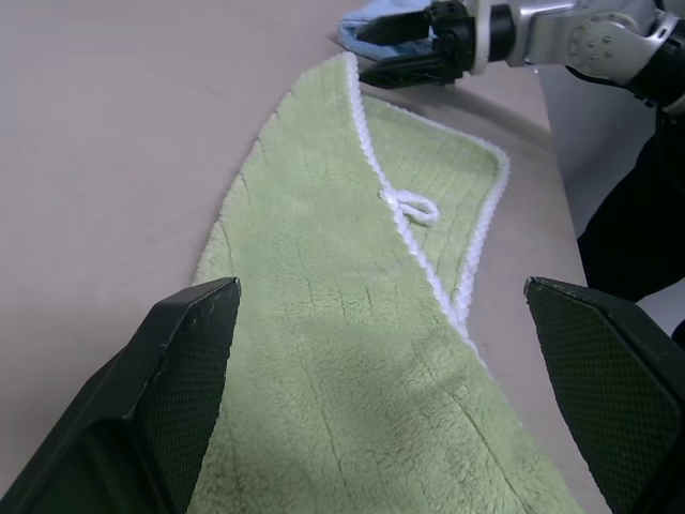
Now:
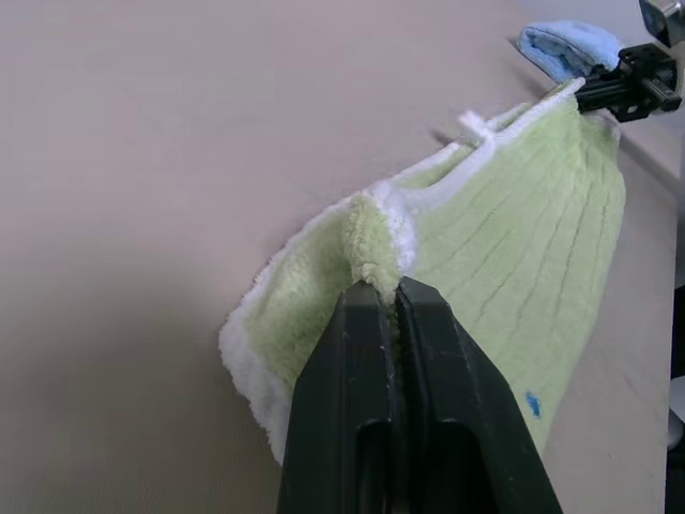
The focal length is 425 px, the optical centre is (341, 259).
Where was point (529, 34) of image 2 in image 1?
[347, 27]
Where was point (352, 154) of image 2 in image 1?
hidden
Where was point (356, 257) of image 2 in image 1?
moved
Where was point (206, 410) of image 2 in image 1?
out of view
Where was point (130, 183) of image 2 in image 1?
out of view
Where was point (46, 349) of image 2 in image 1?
out of view
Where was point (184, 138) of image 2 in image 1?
out of view
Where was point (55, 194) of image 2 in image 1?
out of view
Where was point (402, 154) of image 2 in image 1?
hidden
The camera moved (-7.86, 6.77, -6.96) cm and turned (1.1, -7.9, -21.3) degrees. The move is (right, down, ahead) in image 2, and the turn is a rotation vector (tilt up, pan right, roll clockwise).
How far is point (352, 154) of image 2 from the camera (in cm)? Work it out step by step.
Same point in image 1: hidden, so can't triangulate
Depth by eye ≈ 20.9 cm
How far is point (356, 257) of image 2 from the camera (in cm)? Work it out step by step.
Same point in image 1: it moved, so can't triangulate
Depth by eye ≈ 9.8 cm
